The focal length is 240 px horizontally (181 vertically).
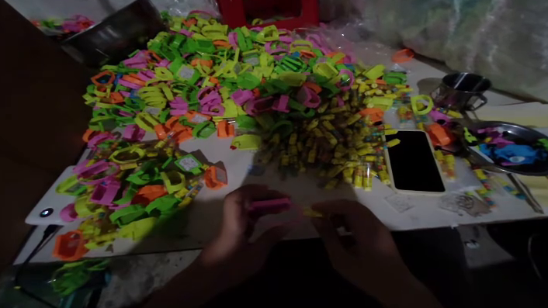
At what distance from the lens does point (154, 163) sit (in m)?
0.439

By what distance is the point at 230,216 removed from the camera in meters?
0.236

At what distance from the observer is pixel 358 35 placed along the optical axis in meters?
0.636

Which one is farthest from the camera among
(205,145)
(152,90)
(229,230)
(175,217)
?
(152,90)

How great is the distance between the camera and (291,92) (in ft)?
1.657

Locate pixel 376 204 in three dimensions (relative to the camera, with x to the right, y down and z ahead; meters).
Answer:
(0.166, 0.109, 0.395)

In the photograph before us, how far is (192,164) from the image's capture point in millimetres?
459

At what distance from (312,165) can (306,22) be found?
59.9 cm

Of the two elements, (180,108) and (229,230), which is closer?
(229,230)

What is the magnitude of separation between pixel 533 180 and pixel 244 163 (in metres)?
0.513

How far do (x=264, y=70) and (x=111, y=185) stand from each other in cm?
44.5

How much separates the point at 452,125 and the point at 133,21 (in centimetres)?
86.4

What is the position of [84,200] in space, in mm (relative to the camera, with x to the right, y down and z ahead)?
(-291, 95, 375)

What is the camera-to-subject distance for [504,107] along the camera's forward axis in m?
0.486

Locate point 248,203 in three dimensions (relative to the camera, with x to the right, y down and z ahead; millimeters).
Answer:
(-28, 71, 261)

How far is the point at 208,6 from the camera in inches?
31.00

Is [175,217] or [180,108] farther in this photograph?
[180,108]

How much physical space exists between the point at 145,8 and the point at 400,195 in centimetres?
87.4

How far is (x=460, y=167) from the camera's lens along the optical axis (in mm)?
404

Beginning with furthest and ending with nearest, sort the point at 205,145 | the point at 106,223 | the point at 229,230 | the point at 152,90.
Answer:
1. the point at 152,90
2. the point at 205,145
3. the point at 106,223
4. the point at 229,230

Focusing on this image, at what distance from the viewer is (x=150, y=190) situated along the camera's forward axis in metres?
0.418

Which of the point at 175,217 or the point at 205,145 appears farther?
the point at 205,145

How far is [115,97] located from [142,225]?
0.445 m
